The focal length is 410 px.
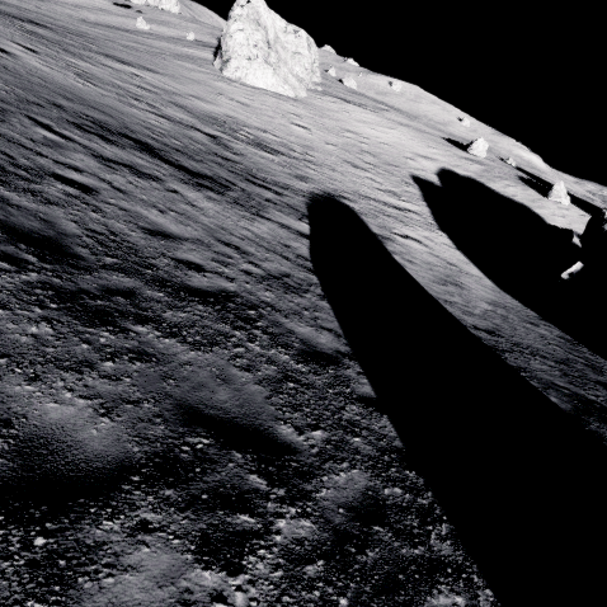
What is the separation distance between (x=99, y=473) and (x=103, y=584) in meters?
0.80

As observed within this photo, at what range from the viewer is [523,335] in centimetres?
1309

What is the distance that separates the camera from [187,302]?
6.28m

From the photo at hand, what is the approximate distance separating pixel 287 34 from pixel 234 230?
45.0 m

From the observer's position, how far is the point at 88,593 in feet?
8.55

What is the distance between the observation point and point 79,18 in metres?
46.5

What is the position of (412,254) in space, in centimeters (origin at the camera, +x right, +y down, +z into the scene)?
(457, -209, 1675)

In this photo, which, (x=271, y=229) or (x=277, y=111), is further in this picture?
(x=277, y=111)

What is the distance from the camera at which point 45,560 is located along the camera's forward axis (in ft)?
8.69

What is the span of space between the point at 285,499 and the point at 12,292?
145 inches

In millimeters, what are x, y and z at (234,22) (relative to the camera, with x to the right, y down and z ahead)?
(-6290, -25620, 35016)

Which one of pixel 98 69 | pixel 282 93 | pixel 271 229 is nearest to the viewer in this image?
pixel 271 229

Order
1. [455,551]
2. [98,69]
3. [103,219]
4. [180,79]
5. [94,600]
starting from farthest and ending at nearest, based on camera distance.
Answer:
[180,79] → [98,69] → [103,219] → [455,551] → [94,600]

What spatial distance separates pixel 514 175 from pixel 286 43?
28.9 m

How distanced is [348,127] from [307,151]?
11.7 metres

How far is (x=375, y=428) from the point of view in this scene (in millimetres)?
5501

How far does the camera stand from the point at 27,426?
3.33 meters

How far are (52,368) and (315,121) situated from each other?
32.4m

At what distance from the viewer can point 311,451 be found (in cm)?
455

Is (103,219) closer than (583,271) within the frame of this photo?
Yes

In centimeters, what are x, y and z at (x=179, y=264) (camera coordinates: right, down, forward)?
(-221, -72, 736)

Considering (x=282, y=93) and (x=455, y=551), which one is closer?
(x=455, y=551)

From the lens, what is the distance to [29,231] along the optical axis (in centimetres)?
594
